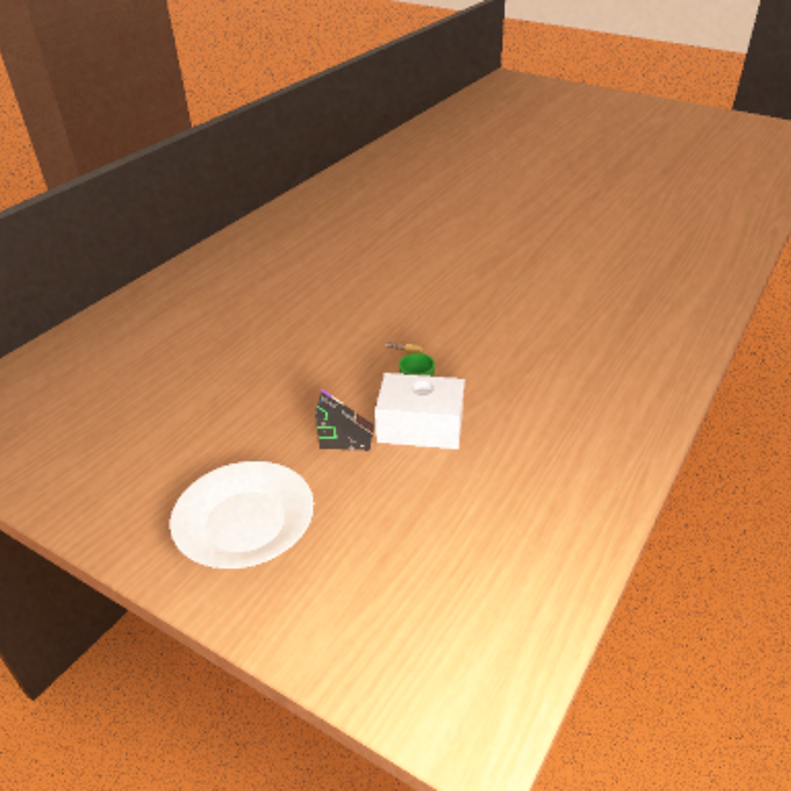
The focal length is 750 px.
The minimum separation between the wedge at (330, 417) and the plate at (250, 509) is 0.06 m.
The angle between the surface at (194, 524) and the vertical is 63 deg.
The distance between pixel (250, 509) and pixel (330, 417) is 0.15 m.
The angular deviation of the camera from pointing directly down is 50 deg.
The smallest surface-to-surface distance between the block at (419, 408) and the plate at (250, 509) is 0.11 m.
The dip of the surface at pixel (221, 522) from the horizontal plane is 0 deg.
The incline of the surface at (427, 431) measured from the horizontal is 90 deg.
